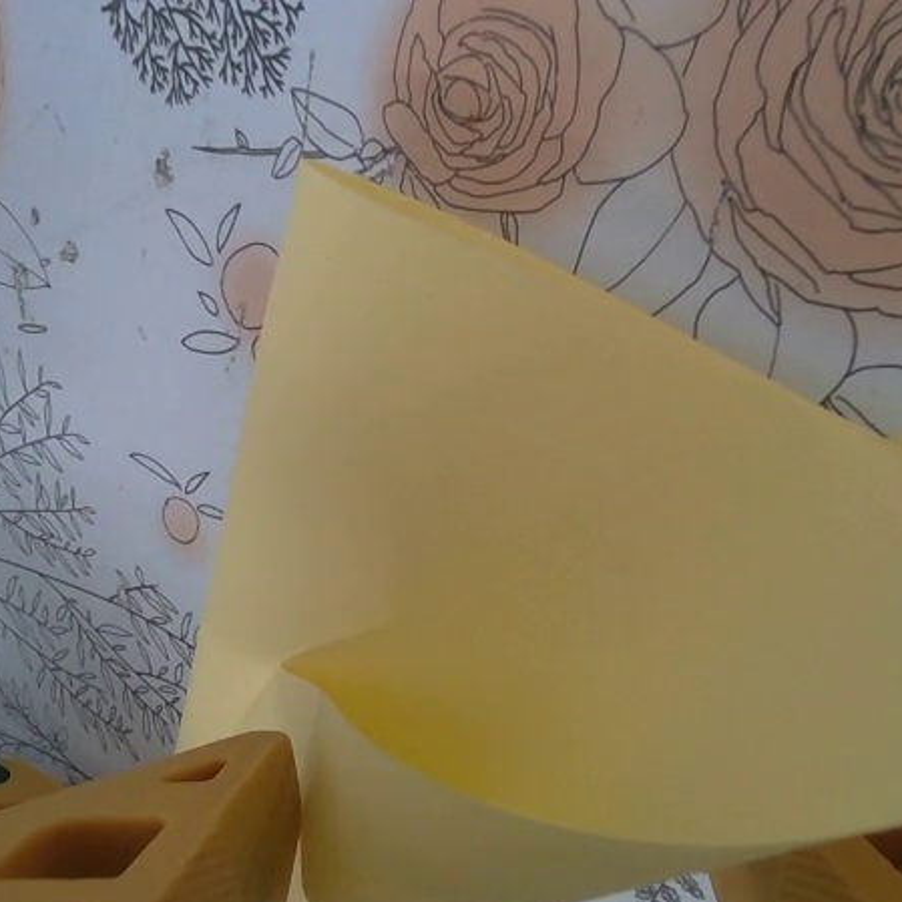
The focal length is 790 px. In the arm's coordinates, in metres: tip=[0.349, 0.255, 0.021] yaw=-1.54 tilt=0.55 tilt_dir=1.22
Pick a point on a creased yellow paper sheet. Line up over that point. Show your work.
Creased yellow paper sheet: pixel (637, 621)
Spot straight below the gripper: (509, 769)
Offset right in the image ~ 0.014 m
Offset up in the image ~ 0.021 m
Image right, in the arm's axes = (cos(yaw), sin(yaw)) = (cos(-1.54), sin(-1.54)) = (0.031, -1.000)
Image up, in the arm's axes = (-sin(yaw), cos(yaw)) = (1.000, 0.031)
Move = offset right * image right + offset up * image up = 0.014 * (0.031, -1.000) + 0.021 * (1.000, 0.031) = (0.021, -0.013) m
Target = tip + move = (0.349, 0.255) + (0.021, -0.013) = (0.370, 0.242) m
Distance to move = sqrt(0.021**2 + (-0.013)**2) = 0.025 m
Lined up before the move (within 0.02 m)? 0.025 >= 0.02, so no
